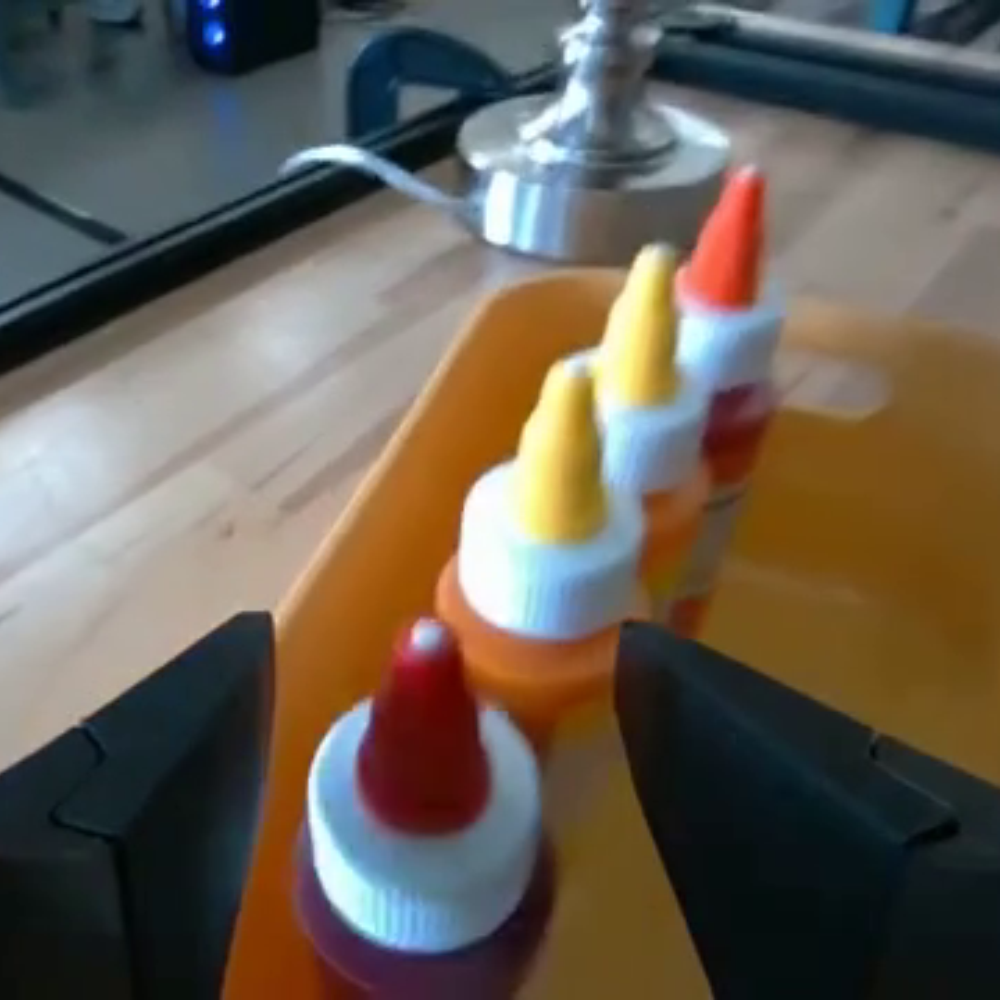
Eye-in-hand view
Q1. gripper has to go right for the orange bottle at [537, 584]? Return a boolean.
A1. true

Q2. Can you confirm the orange tray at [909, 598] lies to the right of the end effector? Return a boolean.
A2. true

Q3. Is the gripper going to be short of the orange tray even after moving 0.063 m in the direction it points? Return a boolean.
A3. true

Q4. How far should I advance the hand so its fingertips are level with the orange bottle at [537, 584]?
A4. 0.026 m more.

